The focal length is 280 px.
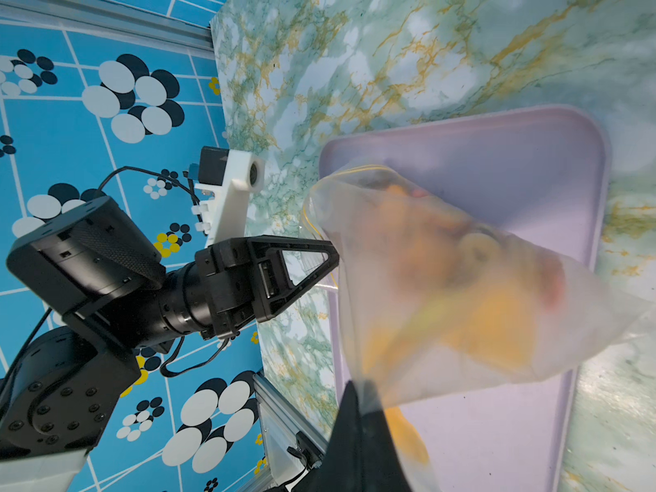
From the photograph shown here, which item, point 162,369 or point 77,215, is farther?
point 162,369

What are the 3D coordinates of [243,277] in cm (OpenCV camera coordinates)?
(-6.6, 2.3, 22.8)

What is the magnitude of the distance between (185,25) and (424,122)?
0.539 m

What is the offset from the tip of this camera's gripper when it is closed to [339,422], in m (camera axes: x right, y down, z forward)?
(-0.006, -0.005, -0.021)

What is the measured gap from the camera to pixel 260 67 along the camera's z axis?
41.3 centimetres

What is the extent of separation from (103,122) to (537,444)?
715 mm

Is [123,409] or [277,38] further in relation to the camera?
[123,409]

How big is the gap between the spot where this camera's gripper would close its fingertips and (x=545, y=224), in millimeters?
176

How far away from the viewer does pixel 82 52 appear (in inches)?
18.73

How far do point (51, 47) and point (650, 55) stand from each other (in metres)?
0.702

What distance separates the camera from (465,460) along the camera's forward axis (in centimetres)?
26.7

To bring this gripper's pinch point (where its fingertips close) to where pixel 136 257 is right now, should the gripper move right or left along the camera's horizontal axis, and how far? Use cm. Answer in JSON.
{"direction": "left", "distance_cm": 16.3}

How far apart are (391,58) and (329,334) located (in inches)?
13.17

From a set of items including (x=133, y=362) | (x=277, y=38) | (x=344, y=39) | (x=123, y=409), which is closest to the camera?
(x=133, y=362)

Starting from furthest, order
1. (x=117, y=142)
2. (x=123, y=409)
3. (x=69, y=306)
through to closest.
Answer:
(x=123, y=409) → (x=117, y=142) → (x=69, y=306)

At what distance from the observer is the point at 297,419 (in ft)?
1.877

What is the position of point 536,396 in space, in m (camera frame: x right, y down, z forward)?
(0.165, 0.111, 0.205)

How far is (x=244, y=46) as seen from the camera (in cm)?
43.4

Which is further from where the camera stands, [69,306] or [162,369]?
[162,369]

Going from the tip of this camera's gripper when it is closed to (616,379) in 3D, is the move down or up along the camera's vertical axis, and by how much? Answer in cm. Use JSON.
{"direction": "down", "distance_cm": 3.4}

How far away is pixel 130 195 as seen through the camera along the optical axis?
1.765ft

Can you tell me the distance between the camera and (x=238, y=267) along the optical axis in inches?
8.80

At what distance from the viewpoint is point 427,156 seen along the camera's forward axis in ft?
0.772

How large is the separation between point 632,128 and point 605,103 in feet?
0.065

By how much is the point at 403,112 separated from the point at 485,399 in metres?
0.255

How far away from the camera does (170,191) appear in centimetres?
57.5

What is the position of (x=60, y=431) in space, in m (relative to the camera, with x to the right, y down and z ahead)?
(-0.193, 0.125, 0.220)
